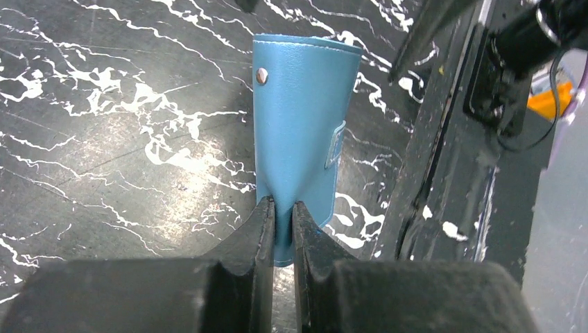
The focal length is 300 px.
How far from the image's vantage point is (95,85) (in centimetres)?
24.9

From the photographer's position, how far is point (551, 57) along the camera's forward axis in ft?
1.015

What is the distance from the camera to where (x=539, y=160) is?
1.091ft

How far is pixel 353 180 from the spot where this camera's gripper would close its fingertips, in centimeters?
14.5

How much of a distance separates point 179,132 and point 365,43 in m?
0.214

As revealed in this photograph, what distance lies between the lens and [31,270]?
0.209 metres

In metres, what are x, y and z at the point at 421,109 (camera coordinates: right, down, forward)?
(0.140, -0.064, 0.316)

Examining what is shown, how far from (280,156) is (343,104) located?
3.9cm

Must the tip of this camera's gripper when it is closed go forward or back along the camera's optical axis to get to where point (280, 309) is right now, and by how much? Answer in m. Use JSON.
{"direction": "forward", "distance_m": 0.090}

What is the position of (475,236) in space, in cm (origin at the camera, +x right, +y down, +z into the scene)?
(18.5, 6.6, 29.4)

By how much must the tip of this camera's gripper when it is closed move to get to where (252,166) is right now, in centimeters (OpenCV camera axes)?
(-2.9, -2.0, 11.2)

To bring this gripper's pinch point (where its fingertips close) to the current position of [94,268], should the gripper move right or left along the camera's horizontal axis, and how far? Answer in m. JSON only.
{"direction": "left", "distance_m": 0.019}

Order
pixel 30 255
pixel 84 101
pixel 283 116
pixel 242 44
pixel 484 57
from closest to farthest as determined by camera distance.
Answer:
pixel 283 116 → pixel 30 255 → pixel 84 101 → pixel 242 44 → pixel 484 57

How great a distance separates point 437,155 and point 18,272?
0.370 metres

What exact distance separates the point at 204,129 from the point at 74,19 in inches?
5.88

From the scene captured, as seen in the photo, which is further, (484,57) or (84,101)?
(484,57)

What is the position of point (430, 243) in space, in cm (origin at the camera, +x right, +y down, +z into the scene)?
(13.6, 7.0, 28.5)

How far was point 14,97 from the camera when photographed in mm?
234

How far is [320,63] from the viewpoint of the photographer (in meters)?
0.113

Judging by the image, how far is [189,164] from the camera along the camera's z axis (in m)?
0.250

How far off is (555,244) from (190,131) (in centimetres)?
38.3

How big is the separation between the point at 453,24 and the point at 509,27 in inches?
2.25

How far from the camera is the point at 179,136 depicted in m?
0.254

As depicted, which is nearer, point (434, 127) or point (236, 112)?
point (236, 112)

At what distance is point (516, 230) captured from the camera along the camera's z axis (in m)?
0.303

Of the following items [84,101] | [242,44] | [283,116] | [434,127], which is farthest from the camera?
[434,127]

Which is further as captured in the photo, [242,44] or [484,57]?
[484,57]
